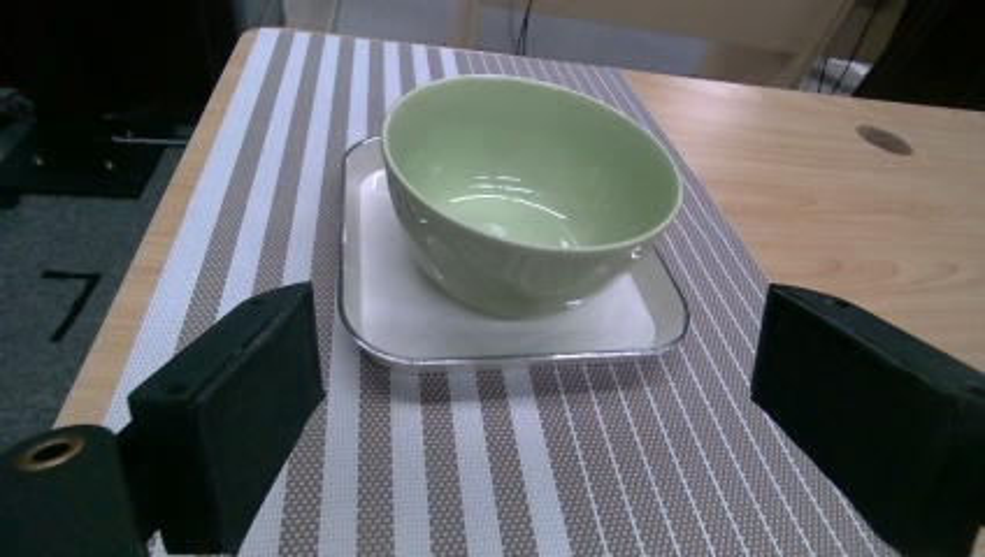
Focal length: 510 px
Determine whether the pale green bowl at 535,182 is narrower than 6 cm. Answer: No.
